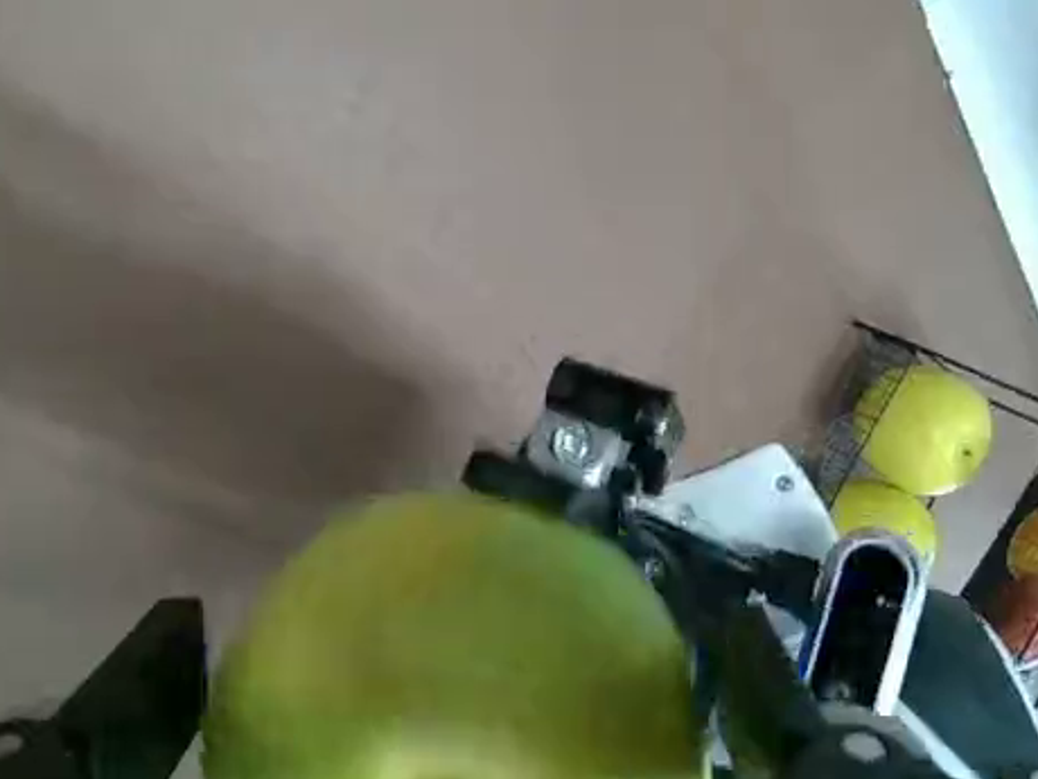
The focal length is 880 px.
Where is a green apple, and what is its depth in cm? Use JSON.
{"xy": [456, 680], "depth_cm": 11.9}
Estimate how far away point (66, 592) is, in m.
0.438
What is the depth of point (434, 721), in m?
0.117
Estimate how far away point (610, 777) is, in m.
0.118
